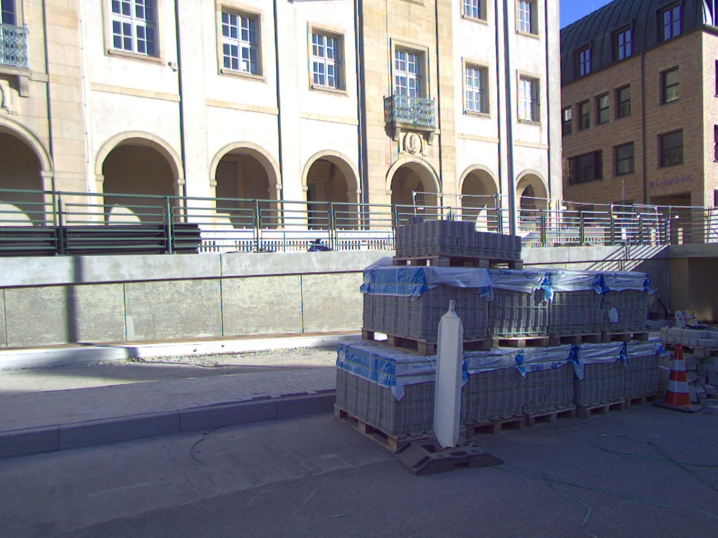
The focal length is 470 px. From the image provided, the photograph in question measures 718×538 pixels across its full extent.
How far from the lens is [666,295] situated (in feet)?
64.9

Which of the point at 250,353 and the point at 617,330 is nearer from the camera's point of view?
the point at 617,330

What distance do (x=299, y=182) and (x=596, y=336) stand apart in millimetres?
12880

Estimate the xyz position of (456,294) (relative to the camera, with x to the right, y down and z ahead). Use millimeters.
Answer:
(937, 233, 4588)

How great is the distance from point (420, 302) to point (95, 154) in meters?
12.7

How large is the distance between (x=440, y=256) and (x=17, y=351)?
7591 mm

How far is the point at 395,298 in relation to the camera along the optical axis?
4.67 m

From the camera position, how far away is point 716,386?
615 centimetres

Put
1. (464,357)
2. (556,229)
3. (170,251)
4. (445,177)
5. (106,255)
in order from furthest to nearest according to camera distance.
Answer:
(556,229), (445,177), (170,251), (106,255), (464,357)

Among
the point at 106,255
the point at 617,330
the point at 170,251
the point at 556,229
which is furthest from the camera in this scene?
the point at 556,229

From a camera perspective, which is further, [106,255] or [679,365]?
[106,255]

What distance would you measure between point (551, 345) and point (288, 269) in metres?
7.24

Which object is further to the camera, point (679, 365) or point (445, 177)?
point (445, 177)

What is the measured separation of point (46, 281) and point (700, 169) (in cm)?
3384

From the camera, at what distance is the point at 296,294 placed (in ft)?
37.8

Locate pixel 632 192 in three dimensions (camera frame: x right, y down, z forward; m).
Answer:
(18.35, -4.93, 32.61)

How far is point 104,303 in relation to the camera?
9.27 m

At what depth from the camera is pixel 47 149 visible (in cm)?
1277

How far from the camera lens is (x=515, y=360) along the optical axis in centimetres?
492

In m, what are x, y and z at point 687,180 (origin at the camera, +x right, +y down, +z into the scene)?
(19.73, -5.14, 29.30)

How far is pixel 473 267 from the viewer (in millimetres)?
4667

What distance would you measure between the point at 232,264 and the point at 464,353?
23.7 ft

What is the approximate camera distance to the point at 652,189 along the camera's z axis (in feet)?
103
